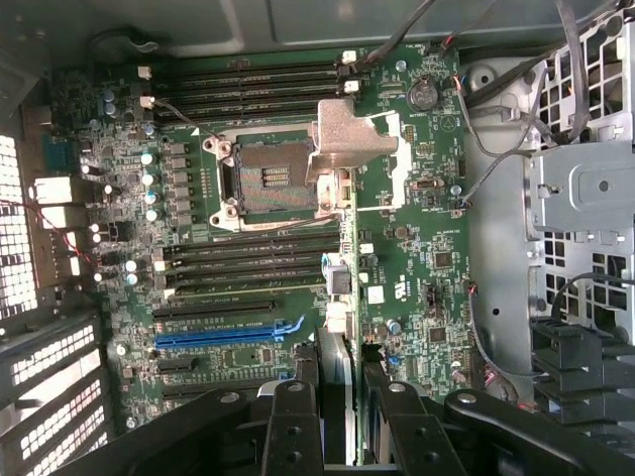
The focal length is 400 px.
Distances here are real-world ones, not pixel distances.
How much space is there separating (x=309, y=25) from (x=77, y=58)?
0.539ft

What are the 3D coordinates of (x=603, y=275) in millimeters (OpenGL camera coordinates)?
(176, -23, -244)

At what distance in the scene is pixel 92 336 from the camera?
28.7 cm

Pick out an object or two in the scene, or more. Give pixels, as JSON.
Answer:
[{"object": "gpu", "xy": [336, 300]}]

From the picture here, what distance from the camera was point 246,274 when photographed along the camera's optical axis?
11.69 inches

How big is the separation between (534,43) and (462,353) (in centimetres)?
24.8

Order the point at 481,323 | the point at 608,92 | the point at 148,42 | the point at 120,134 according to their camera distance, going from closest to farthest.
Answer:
the point at 608,92 < the point at 148,42 < the point at 120,134 < the point at 481,323

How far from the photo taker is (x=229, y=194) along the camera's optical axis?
294mm

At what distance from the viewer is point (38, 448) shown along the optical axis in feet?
0.726

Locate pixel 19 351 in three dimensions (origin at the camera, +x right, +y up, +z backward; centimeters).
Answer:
(-16.4, -6.3, -21.5)

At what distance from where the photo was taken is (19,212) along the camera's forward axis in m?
0.253

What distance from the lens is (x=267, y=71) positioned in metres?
0.291

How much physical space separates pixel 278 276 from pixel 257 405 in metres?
0.193

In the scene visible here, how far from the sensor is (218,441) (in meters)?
0.096

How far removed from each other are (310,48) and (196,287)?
7.65 inches

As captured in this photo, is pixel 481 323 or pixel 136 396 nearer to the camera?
pixel 136 396

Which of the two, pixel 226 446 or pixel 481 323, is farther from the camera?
pixel 481 323

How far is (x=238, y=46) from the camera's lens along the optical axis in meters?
0.284
